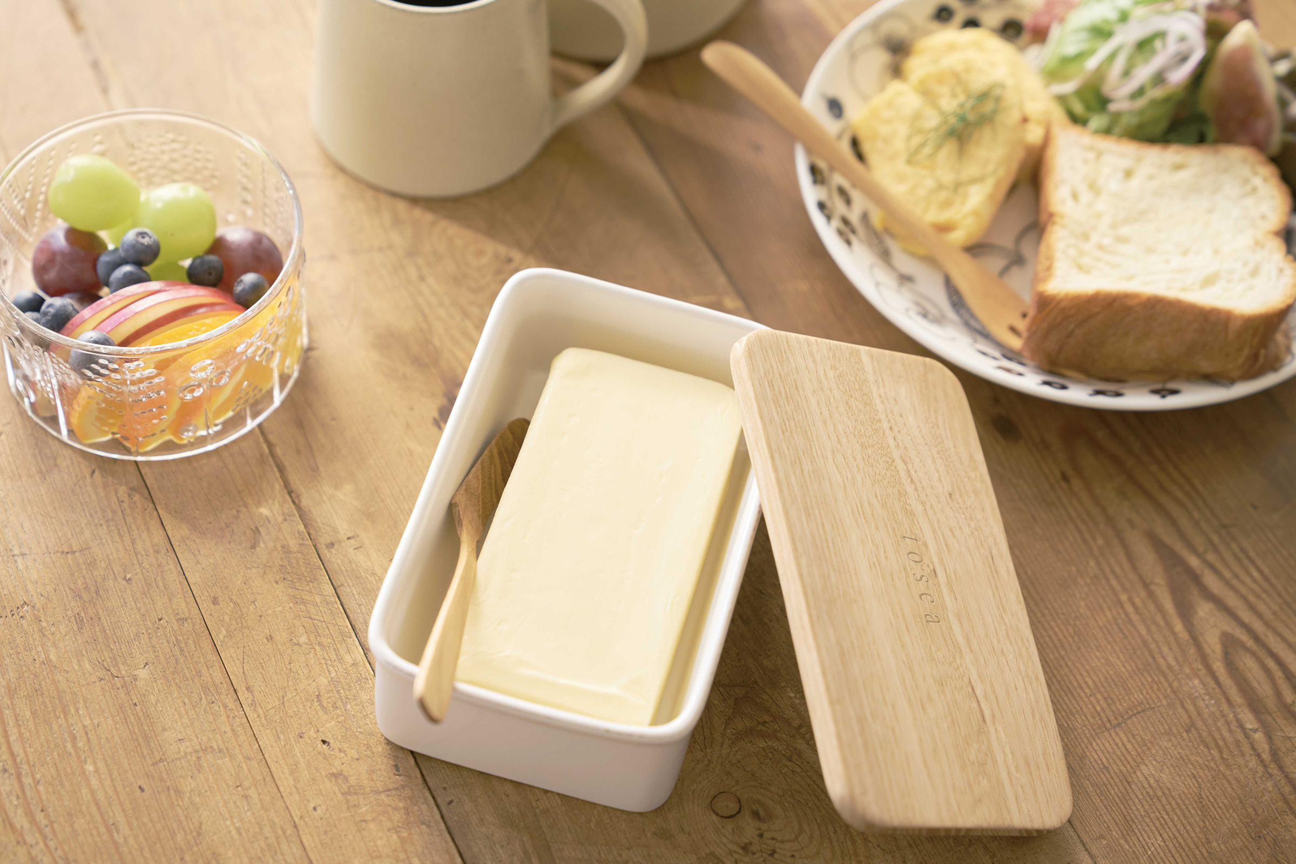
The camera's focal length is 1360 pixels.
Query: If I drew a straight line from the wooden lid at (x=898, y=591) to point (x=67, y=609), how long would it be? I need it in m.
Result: 0.254 metres
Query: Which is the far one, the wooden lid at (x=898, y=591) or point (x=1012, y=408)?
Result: Point (x=1012, y=408)
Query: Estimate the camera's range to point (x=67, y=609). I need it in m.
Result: 0.423 metres
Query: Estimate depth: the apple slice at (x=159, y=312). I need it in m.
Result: 0.424 metres
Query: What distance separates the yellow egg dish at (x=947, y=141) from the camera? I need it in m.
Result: 0.523 metres
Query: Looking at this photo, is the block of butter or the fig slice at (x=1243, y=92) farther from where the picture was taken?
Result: The fig slice
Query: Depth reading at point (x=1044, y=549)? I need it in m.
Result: 0.471 metres
